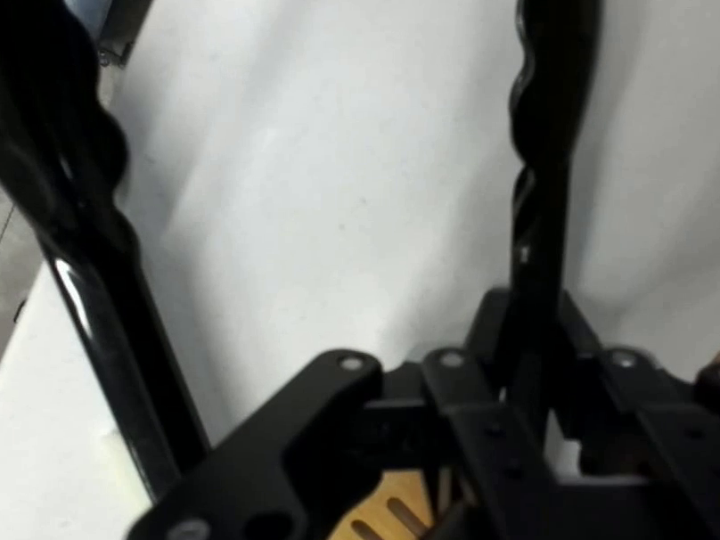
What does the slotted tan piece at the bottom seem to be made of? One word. Wood
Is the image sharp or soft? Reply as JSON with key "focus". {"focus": "soft"}
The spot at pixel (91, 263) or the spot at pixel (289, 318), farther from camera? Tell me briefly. The spot at pixel (289, 318) is further away.
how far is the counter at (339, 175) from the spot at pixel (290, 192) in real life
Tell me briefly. It's about 1.2 cm.
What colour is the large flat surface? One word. White
